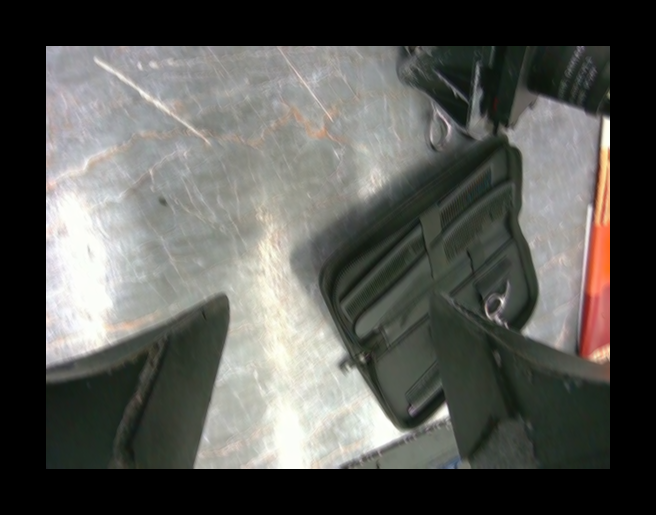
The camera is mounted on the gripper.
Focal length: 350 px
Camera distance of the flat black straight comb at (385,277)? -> 0.27 m
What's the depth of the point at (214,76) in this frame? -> 0.21 m
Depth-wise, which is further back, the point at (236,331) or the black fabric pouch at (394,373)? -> the black fabric pouch at (394,373)
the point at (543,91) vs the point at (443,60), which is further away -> the point at (443,60)
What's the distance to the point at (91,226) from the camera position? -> 0.20 m
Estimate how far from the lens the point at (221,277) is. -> 0.24 m
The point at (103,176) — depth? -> 0.20 m
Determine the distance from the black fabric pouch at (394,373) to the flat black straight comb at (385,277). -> 0.10 m
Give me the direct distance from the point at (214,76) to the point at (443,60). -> 0.15 m
